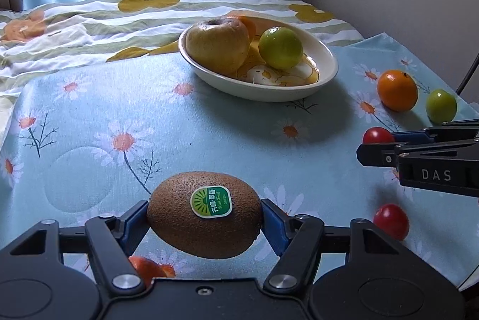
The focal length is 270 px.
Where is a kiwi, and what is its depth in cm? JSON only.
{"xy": [218, 237], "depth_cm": 12.2}
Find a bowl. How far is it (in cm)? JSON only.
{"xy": [318, 59], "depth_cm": 32.4}
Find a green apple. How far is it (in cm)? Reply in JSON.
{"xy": [280, 50], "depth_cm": 28.9}
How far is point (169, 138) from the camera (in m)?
0.245
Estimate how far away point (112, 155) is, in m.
0.231
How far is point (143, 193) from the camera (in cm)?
20.5
